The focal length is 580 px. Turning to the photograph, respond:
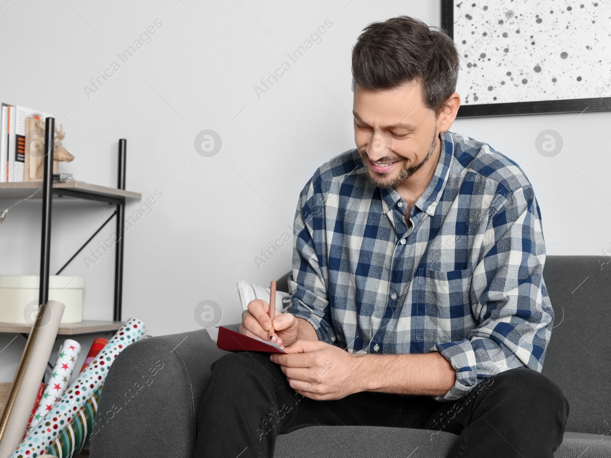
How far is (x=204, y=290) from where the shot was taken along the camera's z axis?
1.94 meters

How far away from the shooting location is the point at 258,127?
1.91 meters

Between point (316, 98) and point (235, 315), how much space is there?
75 centimetres

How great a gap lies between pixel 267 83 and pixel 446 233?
3.08 feet

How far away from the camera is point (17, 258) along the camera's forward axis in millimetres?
2104

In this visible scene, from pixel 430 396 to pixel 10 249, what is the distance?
167 centimetres

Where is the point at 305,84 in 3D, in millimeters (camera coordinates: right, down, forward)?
(1, -464, 1878)

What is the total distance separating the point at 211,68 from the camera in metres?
1.95

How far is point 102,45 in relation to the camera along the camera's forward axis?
206 cm

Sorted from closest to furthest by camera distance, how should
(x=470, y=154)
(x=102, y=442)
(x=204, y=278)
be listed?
(x=102, y=442) → (x=470, y=154) → (x=204, y=278)

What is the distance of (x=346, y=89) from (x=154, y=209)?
2.51 feet

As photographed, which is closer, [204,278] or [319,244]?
[319,244]

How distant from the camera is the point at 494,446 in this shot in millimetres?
851

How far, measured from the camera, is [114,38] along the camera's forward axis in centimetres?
205

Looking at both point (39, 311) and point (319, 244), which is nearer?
point (319, 244)

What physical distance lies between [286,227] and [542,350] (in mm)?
993

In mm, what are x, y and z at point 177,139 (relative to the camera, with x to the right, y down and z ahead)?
(-436, -304, 1981)

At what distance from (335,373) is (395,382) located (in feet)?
0.36

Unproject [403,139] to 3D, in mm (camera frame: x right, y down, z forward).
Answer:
(200, -181, 1187)

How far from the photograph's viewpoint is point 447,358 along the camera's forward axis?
1.04m

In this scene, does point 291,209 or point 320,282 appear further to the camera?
point 291,209

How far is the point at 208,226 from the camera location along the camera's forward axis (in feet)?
6.38

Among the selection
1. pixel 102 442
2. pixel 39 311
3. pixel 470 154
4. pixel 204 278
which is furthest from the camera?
pixel 204 278
